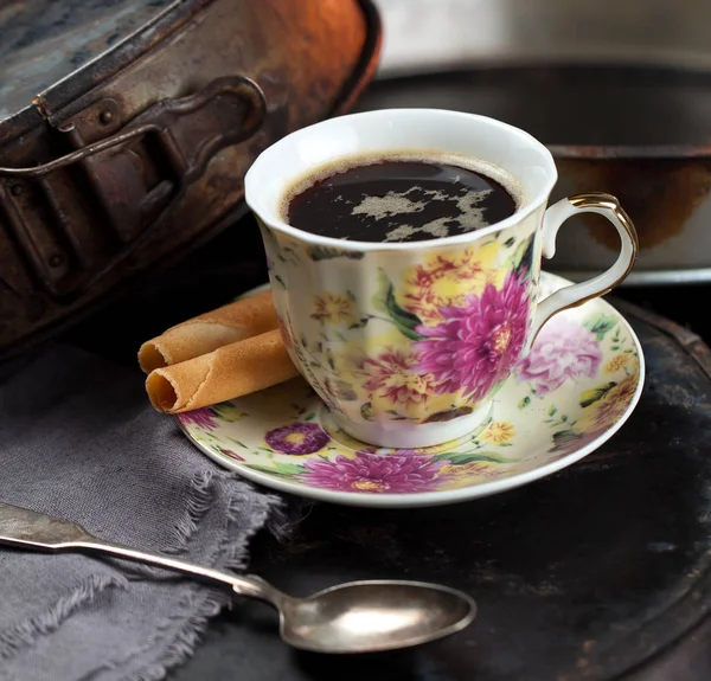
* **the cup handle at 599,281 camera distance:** 40.7 cm.
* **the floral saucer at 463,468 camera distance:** 38.8 cm.
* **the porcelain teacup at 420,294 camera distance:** 36.8 cm.
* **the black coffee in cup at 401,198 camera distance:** 40.1 cm.
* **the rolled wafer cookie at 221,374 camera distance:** 41.2 cm.
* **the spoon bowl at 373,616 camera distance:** 34.4 cm.
